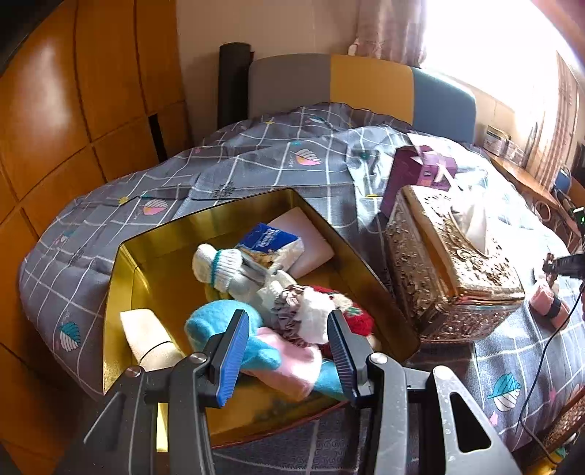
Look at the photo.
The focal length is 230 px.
Of the tissue pack seen at (x=271, y=245) and the surface at (x=196, y=200), the camera is closer to the tissue pack seen at (x=271, y=245).
Of the gold tin box seen at (x=146, y=256) and the ornate gold tissue box seen at (x=450, y=263), the camera is closer to the ornate gold tissue box.
Of the surface at (x=231, y=105) and the blue plush seen at (x=216, y=325), the camera is closer to the blue plush seen at (x=216, y=325).
Of the pink cloth seen at (x=293, y=369) and the surface at (x=125, y=302), the camera is closer to the pink cloth seen at (x=293, y=369).
Of the surface at (x=387, y=245) and the white sock seen at (x=219, y=267), the camera is closer to the white sock seen at (x=219, y=267).
Of the surface at (x=169, y=105) and the purple carton seen at (x=413, y=172), the camera is closer to the purple carton seen at (x=413, y=172).
The surface at (x=433, y=353) sits 18.5 cm from the camera.
